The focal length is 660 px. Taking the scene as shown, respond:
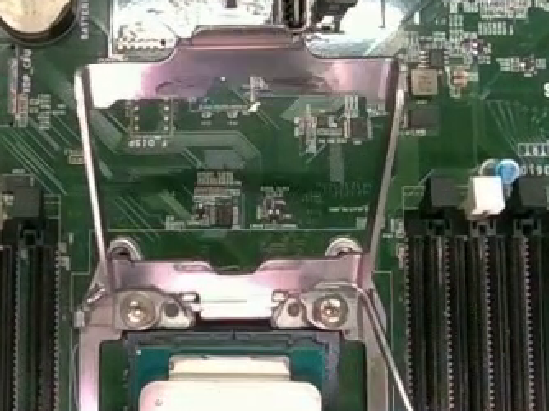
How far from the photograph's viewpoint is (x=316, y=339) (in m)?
0.163

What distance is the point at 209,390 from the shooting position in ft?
0.501

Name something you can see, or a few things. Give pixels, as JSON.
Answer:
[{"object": "cpu cover", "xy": [235, 78]}]

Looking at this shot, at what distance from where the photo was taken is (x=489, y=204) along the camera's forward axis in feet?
0.503

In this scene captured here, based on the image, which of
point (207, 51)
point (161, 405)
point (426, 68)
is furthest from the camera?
point (426, 68)

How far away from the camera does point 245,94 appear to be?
0.547 feet

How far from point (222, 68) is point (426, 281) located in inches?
3.12

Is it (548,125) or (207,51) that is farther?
(548,125)

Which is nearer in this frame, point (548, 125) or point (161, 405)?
point (161, 405)

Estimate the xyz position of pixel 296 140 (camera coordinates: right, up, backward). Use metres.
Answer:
(0.005, 0.017, -0.168)

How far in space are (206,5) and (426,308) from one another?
9.4 centimetres

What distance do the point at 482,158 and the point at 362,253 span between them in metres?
0.040

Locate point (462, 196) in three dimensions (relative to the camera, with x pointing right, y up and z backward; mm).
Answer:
(43, 2, -156)

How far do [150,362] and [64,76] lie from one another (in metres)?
0.075

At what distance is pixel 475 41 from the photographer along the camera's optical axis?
17.4 centimetres

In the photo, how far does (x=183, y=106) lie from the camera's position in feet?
0.540

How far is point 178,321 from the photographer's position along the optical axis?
0.157m

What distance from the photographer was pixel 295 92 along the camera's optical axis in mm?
167
